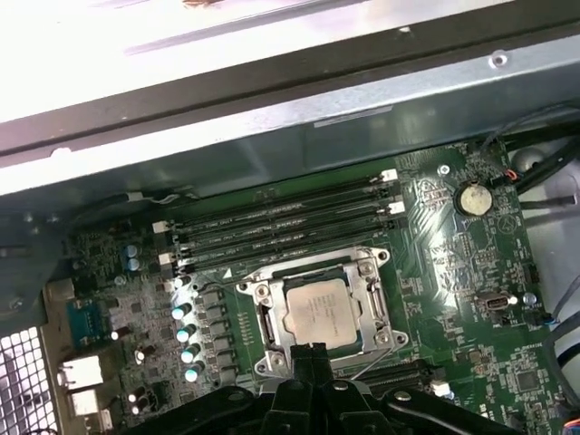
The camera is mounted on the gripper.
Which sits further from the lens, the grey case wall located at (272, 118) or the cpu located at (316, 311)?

The cpu

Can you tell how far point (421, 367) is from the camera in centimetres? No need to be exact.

About 23 centimeters

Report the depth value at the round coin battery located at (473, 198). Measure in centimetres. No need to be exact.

About 23 centimeters

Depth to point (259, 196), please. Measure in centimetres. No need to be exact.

About 24 centimeters

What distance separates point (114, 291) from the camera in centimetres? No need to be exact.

About 24 centimeters

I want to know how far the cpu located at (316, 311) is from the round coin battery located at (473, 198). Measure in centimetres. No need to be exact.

About 12 centimeters

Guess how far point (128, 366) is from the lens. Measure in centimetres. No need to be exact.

About 24 centimeters

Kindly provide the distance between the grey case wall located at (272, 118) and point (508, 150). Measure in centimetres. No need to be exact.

About 23 centimeters

